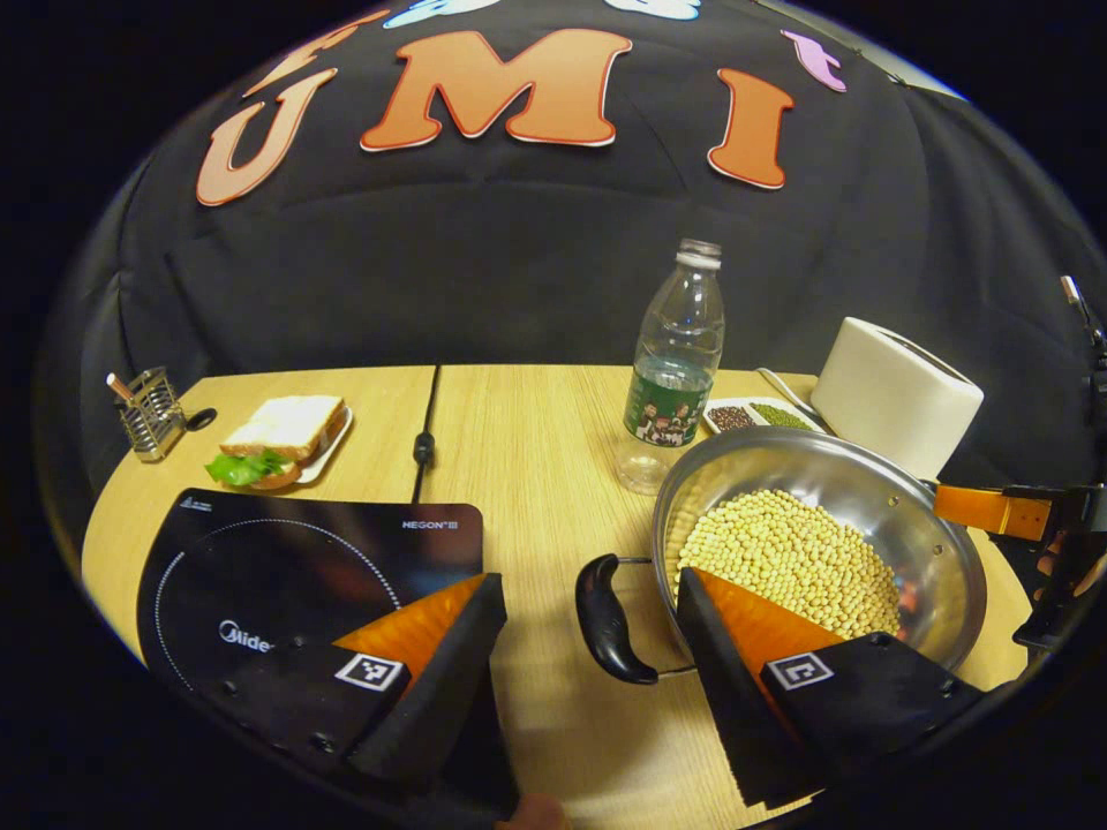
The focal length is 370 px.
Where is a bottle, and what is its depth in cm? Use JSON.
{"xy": [674, 363], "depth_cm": 24.6}
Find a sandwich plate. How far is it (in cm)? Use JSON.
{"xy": [278, 434], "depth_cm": 25.6}
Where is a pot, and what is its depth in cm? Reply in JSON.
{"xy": [860, 507], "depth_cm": 25.9}
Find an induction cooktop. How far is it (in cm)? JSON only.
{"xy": [284, 553], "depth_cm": 15.7}
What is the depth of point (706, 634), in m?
0.098
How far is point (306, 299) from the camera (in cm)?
42.7
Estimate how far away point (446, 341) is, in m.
0.534
